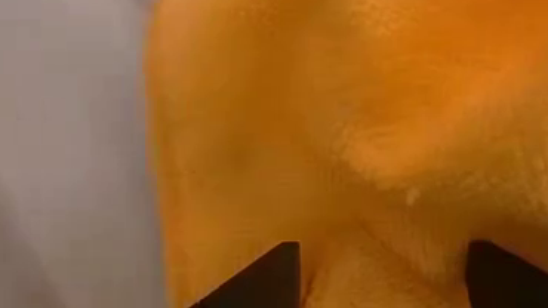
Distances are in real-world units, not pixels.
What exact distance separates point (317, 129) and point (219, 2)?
0.034 meters

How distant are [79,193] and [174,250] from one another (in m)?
0.025

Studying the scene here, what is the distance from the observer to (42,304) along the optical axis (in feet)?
0.376

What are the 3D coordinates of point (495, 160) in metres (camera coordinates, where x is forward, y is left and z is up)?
(0.090, -0.043, -0.001)

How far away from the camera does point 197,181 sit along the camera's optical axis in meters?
0.113

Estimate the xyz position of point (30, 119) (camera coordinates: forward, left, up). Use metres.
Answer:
(0.116, 0.053, 0.007)

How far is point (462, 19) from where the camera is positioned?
3.95 inches

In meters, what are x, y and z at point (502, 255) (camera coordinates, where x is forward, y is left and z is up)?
(0.090, -0.046, -0.020)

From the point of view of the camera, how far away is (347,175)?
0.345 feet

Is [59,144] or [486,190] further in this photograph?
[59,144]

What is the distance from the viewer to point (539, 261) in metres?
0.093

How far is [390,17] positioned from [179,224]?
0.214 feet

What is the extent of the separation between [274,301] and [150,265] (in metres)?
0.044

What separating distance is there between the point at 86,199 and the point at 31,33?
0.038m

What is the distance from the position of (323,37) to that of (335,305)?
0.060m

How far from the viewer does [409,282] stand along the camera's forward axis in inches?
4.19

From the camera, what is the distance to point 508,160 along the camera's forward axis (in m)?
0.089

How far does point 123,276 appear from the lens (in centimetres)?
11.5

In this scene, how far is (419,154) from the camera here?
9.8 cm

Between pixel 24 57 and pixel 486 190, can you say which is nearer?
pixel 486 190
